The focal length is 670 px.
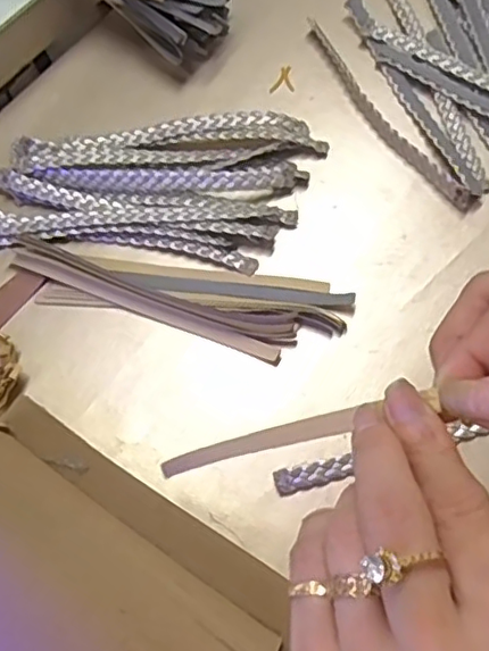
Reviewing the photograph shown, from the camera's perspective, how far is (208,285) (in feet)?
1.378

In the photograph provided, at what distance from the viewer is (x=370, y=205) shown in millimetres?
439

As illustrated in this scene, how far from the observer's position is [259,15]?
51.9cm

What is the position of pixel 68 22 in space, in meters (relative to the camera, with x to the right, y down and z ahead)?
(-0.135, -0.234, 0.518)

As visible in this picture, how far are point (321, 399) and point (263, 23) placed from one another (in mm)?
306

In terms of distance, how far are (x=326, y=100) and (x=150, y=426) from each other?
0.264 meters

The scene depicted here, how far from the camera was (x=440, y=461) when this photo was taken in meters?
0.185

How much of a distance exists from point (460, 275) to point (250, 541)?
205 millimetres

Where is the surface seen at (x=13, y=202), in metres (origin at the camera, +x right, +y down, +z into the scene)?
(-0.158, -0.084, 0.458)

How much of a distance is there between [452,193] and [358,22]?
0.162 meters

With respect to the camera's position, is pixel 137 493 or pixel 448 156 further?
pixel 448 156

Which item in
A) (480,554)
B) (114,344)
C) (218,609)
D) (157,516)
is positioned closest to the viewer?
(480,554)

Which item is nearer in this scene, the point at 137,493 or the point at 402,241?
the point at 137,493

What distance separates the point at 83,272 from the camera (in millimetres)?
420

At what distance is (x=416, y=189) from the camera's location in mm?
445

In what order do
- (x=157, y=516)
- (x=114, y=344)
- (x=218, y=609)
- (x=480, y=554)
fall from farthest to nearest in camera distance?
(x=114, y=344)
(x=157, y=516)
(x=218, y=609)
(x=480, y=554)

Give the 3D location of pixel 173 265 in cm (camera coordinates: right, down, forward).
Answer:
(-4.6, -3.9, 43.0)

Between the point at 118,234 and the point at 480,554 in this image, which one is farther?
the point at 118,234

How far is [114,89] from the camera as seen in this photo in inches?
19.72

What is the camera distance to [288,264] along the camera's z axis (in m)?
0.426

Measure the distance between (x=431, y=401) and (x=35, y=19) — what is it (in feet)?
1.475

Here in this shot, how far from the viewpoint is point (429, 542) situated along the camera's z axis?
162mm

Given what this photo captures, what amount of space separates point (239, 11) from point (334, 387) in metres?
0.311
